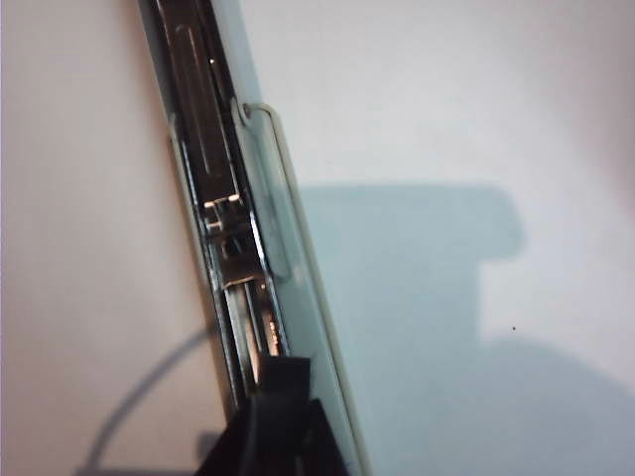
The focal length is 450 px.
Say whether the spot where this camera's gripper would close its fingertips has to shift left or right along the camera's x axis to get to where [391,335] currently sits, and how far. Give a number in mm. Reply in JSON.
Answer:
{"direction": "right", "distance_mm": 30}

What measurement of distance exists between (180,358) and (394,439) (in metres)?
0.071

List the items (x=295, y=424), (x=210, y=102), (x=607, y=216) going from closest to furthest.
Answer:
(x=295, y=424), (x=210, y=102), (x=607, y=216)

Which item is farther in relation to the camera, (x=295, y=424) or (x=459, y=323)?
(x=459, y=323)

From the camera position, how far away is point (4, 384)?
0.480 feet

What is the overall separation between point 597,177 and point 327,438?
0.120 metres

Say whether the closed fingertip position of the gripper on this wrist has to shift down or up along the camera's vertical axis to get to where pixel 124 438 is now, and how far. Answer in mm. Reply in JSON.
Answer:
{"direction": "down", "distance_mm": 26}

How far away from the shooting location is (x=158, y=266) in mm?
149

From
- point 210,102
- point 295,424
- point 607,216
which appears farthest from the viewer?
point 607,216

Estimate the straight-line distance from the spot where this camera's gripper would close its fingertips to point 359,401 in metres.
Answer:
0.050

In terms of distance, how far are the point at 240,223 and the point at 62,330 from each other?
79mm

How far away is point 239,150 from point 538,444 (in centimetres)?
12.2

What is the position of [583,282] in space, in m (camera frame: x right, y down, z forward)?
(0.081, 0.014, 0.140)

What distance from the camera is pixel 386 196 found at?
0.483ft

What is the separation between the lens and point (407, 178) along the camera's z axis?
14.8 cm

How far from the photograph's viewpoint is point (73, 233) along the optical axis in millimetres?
152

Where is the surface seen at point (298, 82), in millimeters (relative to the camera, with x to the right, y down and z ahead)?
(-9, -53, 155)

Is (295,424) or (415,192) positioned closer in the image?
(295,424)

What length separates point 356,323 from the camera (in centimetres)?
14.2

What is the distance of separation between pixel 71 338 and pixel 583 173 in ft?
0.568

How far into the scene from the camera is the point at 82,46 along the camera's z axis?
0.530 feet

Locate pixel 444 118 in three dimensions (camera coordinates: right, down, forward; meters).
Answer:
(0.040, -0.039, 0.150)

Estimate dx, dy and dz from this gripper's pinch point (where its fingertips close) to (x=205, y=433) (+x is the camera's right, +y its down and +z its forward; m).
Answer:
(-0.027, 0.024, 0.045)

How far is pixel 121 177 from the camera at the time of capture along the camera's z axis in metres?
0.154

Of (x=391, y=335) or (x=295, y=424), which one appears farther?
(x=391, y=335)

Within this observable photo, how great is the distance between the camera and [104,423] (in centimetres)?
14.3

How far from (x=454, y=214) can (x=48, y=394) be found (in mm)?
143
